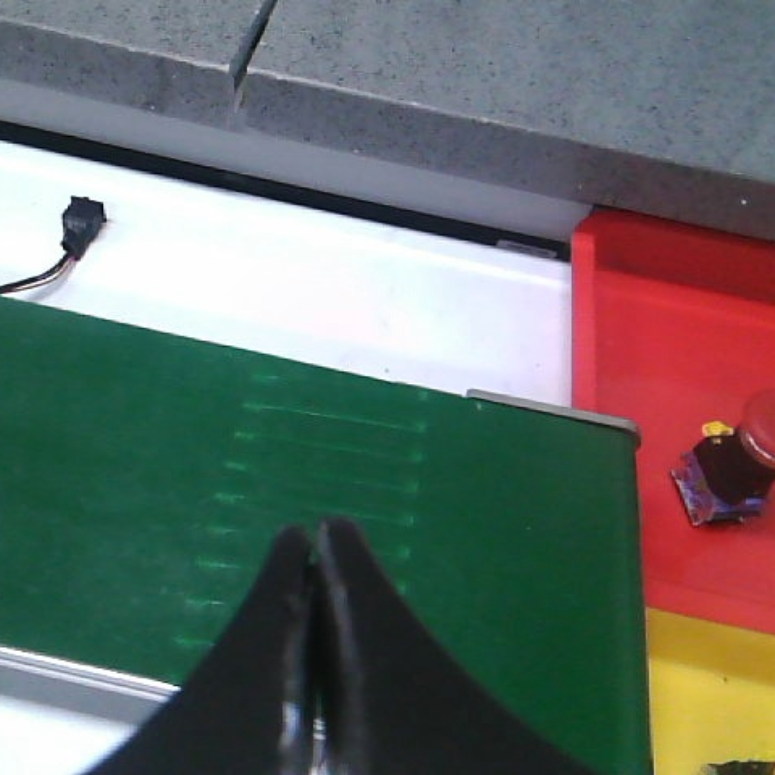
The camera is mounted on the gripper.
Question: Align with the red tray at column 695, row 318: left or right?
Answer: Right

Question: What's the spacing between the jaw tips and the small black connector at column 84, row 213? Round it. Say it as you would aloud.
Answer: Forty-one centimetres

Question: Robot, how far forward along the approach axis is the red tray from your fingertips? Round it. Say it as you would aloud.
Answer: Thirty-seven centimetres

